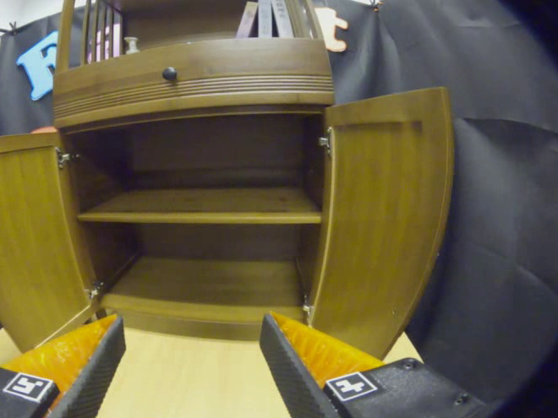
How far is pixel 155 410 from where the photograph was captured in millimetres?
347

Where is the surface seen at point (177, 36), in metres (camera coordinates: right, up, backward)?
(-0.273, 0.661, -0.684)

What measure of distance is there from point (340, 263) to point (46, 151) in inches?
23.60

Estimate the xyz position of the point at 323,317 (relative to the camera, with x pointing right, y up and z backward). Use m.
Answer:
(0.104, -0.242, -0.504)

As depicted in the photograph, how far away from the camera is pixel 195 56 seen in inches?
15.47

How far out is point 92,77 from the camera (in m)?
0.37

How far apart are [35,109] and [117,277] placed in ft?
2.71

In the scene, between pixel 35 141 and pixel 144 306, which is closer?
pixel 35 141

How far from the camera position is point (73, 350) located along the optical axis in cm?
8.0

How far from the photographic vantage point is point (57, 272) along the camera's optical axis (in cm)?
40.5

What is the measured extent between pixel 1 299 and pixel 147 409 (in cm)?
37.8

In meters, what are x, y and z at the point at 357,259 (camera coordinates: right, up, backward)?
(0.121, -0.082, -0.387)

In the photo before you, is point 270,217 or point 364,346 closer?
point 364,346

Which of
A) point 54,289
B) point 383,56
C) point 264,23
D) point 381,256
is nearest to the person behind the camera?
point 381,256

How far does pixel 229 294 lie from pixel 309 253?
0.25 meters

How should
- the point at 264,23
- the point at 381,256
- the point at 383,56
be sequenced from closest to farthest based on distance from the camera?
the point at 381,256 → the point at 264,23 → the point at 383,56

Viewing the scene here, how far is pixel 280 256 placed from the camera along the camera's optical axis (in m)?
0.92

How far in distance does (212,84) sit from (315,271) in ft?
1.48

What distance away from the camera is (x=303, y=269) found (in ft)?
2.45

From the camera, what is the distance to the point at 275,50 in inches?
15.95

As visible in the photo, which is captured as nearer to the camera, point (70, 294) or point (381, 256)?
point (381, 256)

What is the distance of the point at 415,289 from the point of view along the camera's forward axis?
0.793 feet

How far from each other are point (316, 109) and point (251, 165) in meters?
0.41
